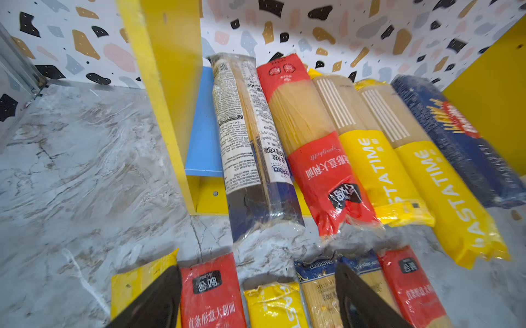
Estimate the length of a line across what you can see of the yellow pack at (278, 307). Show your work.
Real size ≈ 8.0 cm
Opposite edges: (249, 314), (301, 302)
Size in pixels = √((301 − 249)² + (314 − 302)²) = 53 px
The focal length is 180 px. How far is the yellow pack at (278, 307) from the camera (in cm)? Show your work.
Distance from the camera = focal length × real size / size in pixels = 180 × 8.0 / 53 = 27.2 cm
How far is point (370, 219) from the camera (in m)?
0.197
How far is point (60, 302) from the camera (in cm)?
24.4
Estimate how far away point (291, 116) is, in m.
0.250
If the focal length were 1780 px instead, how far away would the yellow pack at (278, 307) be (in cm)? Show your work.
Distance from the camera = focal length × real size / size in pixels = 1780 × 8.0 / 53 = 268.7 cm
